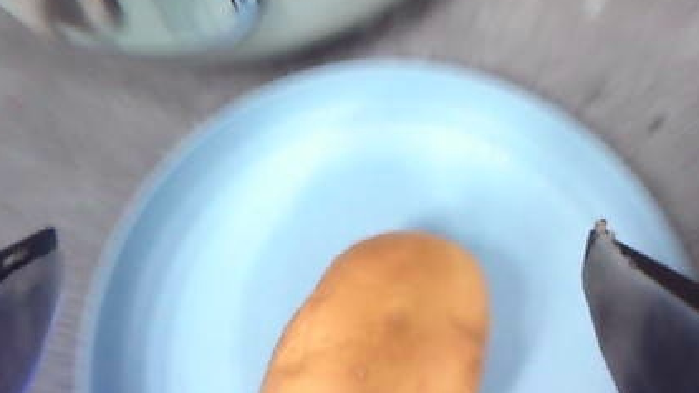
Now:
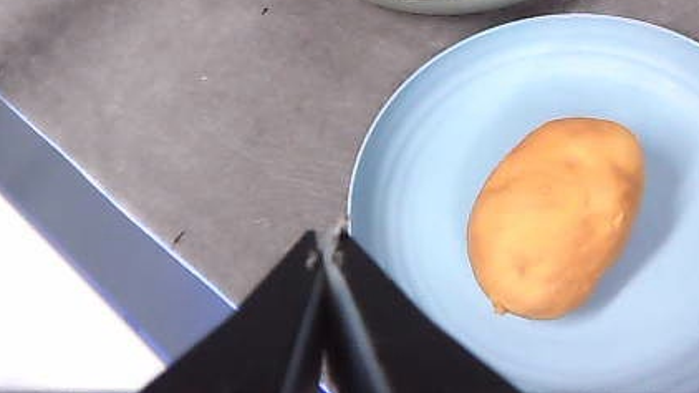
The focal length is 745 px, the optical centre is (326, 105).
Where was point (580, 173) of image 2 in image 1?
[409, 340]
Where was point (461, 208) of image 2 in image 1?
[249, 353]
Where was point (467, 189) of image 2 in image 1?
[256, 324]
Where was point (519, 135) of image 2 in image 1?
[321, 235]
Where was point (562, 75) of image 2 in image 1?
[371, 144]
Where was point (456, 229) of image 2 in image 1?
[243, 388]
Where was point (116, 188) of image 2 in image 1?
out of view
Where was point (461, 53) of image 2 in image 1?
[234, 124]
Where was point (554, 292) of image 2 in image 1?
out of view
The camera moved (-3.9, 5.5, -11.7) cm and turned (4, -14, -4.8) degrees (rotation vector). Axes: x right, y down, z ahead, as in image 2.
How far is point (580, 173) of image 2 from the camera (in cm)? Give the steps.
Same point in image 1: (409, 340)
Lens distortion: small
Corrected for the turn = (409, 340) rotated by (-4, 14, 4.8) degrees = (582, 429)
Shift in y = 429 - 173 = 256 px
Pixels from centre = 429 - 105 = 324 px
Depth = (focal length * move down - pixels from centre * move ahead) / shift = (745 * 5.5 - 324 * (-11.7)) / 256 = (4097.5 - (-3790.8)) / 256 = 7888.3 / 256 = 30.8 cm
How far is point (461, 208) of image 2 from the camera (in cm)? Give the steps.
Same point in image 1: (249, 353)
Lens distortion: small
Corrected for the turn = (249, 353) rotated by (-4, 14, 4.8) degrees = (409, 413)
Shift in y = 413 - 208 = 205 px
Pixels from centre = 413 - 105 = 308 px
Depth = (focal length * move down - pixels from centre * move ahead) / shift = (745 * 5.5 - 308 * (-11.7)) / 205 = (4097.5 - (-3603.6)) / 205 = 7701.1 / 205 = 37.6 cm
